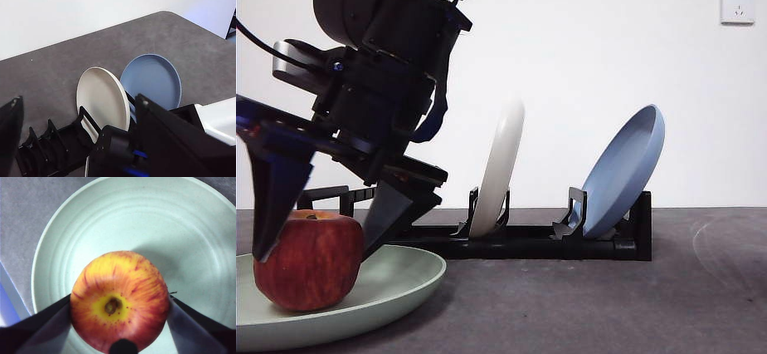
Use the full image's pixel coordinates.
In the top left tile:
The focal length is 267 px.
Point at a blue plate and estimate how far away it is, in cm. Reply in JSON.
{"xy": [152, 81], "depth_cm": 73.3}
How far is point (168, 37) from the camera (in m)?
1.095
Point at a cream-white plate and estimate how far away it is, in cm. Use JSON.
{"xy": [102, 99], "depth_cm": 68.5}
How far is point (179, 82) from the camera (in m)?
0.661
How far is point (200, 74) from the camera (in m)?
0.909
